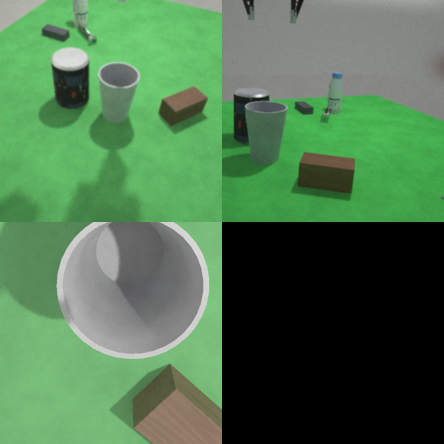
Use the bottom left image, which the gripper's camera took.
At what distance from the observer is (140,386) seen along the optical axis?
373 millimetres

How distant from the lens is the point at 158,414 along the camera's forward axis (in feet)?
1.091

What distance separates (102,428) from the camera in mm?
388

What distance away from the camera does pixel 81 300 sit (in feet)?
0.887

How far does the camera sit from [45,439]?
1.287 feet
